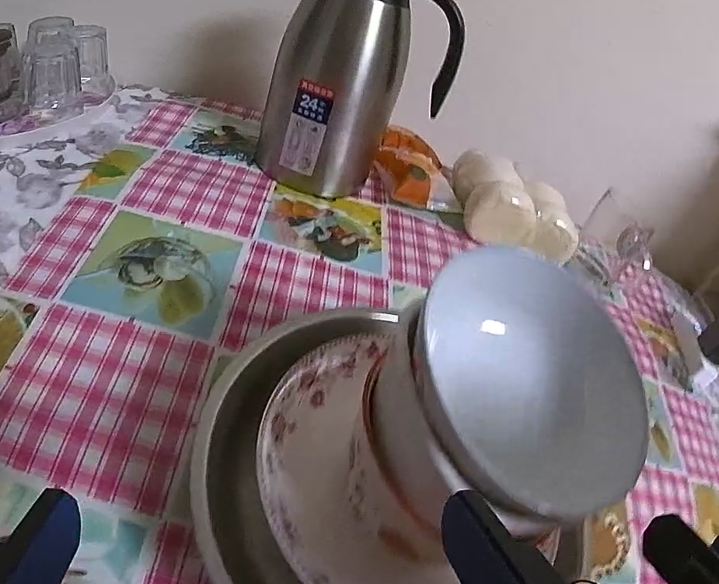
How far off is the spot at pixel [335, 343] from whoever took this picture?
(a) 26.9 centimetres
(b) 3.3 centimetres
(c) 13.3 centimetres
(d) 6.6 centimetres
(a)

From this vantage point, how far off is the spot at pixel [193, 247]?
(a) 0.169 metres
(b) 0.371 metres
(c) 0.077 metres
(b)

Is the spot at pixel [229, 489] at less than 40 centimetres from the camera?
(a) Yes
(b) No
(a)

